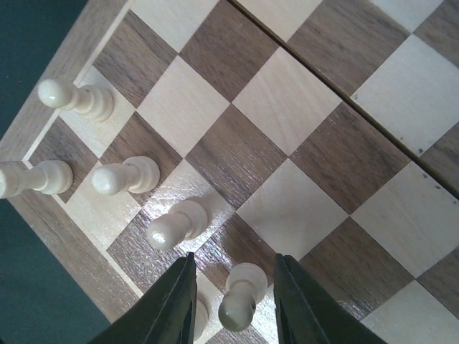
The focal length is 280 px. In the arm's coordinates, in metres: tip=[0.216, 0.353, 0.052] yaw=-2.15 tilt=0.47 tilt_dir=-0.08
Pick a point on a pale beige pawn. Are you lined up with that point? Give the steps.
Pale beige pawn: pixel (91, 100)
Going straight down, the gripper lands at: (244, 253)
Error right in the picture ≈ -0.061 m
Error up in the picture ≈ 0.063 m
Picture right, in the arm's axes = (cos(yaw), sin(yaw)) = (cos(-2.15), sin(-2.15)) = (-0.547, -0.837)
Picture up, in the arm's axes = (-sin(yaw), cos(yaw)) = (0.837, -0.547)
Move = error right * picture right + error up * picture up = -0.061 * (-0.547, -0.837) + 0.063 * (0.837, -0.547) = (0.086, 0.017) m
New position = tip + move = (0.216, 0.353) + (0.086, 0.017) = (0.302, 0.370) m
Distance to move = sqrt(0.086^2 + 0.017^2) = 0.088 m
Lined up (within 0.02 m)? 0.088 >= 0.02, so no
